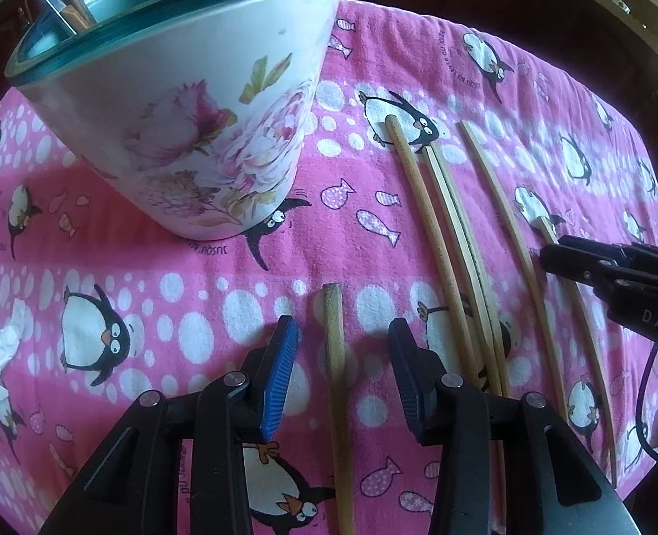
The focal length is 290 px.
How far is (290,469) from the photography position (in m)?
0.101

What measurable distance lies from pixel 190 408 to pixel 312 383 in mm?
58

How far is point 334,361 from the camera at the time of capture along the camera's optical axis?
119 millimetres

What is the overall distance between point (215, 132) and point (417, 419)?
9.2 centimetres

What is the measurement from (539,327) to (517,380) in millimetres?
36

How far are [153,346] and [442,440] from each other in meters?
0.121

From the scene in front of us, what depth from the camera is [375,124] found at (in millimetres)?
171

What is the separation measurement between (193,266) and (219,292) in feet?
0.063

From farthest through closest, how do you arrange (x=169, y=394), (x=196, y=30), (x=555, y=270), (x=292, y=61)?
(x=555, y=270), (x=169, y=394), (x=292, y=61), (x=196, y=30)

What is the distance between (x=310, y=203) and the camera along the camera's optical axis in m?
0.145

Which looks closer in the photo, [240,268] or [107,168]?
[107,168]

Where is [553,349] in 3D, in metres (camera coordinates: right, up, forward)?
(0.131, -0.050, 0.128)

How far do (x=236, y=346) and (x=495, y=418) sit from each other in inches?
4.00

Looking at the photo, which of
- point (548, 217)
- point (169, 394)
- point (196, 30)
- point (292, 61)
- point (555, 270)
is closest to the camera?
point (196, 30)

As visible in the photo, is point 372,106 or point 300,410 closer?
point 300,410

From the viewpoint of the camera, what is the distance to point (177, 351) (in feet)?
0.371

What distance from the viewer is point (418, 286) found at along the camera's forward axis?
5.39 inches

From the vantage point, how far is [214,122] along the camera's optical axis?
63 millimetres

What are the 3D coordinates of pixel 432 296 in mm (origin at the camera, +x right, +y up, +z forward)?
(51, -14, 136)

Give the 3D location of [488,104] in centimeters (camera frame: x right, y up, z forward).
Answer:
(12.8, 13.1, 18.1)

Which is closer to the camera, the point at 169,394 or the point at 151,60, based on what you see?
the point at 151,60

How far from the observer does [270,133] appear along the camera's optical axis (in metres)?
0.083

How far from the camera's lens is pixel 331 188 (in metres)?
0.150
